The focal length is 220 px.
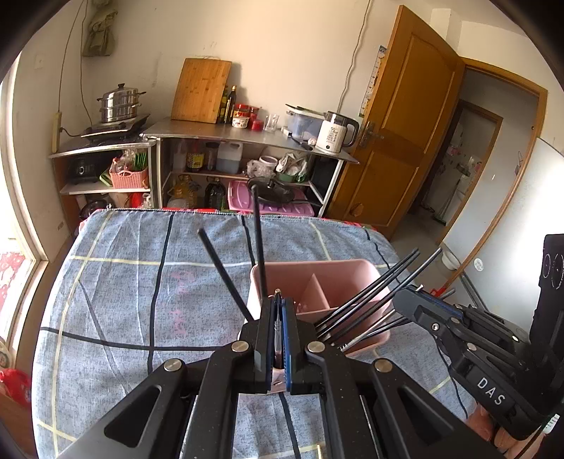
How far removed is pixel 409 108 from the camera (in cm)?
111.2

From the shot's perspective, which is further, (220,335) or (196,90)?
(196,90)

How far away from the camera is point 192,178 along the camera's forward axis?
1.395 meters

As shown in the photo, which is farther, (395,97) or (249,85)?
(249,85)

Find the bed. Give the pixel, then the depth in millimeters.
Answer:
(116,290), 256 millimeters

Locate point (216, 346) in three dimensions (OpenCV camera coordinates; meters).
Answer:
(-0.085, 0.151, 0.245)

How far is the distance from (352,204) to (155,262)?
4.716 ft

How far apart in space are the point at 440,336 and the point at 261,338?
0.353 feet

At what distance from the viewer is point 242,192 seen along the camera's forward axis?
4.431 ft

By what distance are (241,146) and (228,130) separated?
0.688ft

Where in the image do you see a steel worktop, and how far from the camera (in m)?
(247, 134), 1.115 m

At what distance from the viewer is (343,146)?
1.141 metres

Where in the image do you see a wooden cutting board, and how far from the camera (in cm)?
[201,90], 108.1 cm

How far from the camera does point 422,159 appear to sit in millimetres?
1399

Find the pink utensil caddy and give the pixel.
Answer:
(317, 279)

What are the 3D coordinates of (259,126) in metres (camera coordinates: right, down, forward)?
(-0.142, -0.661, 1.273)

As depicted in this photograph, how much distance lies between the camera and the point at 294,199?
4.715ft

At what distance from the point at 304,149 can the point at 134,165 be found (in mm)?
904

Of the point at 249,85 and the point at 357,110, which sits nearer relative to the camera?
the point at 249,85

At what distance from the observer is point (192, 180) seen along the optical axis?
141.1 centimetres

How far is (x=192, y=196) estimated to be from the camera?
1.412 meters

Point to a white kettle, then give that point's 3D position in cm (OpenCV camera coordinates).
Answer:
(333, 138), at (28.0, -50.0, 109.0)
